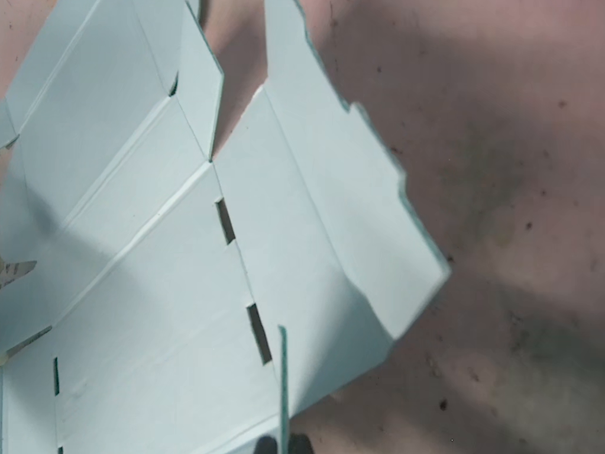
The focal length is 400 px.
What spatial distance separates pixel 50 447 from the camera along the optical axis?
203mm

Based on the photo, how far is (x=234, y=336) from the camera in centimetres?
14.7

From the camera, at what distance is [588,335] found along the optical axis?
10.0cm

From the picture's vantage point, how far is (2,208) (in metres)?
0.28

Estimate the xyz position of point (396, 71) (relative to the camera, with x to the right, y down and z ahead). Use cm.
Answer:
(3.0, -4.7, 13.2)

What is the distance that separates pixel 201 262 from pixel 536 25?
132 millimetres

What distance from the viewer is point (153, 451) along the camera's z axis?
0.16m

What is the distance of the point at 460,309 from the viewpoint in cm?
11.5

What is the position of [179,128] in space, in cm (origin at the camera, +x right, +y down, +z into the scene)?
(-5.7, -4.2, 18.1)

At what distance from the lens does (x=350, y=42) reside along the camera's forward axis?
0.466ft

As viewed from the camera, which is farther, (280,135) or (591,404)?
(280,135)

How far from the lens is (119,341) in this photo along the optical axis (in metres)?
0.18

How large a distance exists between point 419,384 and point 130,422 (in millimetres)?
128

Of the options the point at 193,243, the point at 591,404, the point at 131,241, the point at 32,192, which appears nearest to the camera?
the point at 591,404

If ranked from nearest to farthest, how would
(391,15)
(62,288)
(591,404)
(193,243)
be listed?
(591,404)
(391,15)
(193,243)
(62,288)

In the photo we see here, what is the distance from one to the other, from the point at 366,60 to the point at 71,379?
0.20 m

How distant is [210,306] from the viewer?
156 millimetres

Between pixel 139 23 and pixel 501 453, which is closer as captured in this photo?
pixel 501 453

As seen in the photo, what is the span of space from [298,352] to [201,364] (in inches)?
1.80

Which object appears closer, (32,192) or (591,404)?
(591,404)

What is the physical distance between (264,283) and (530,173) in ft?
0.29

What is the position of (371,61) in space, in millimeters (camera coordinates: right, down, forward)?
(23, -52, 137)

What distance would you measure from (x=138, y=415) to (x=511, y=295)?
0.15 meters
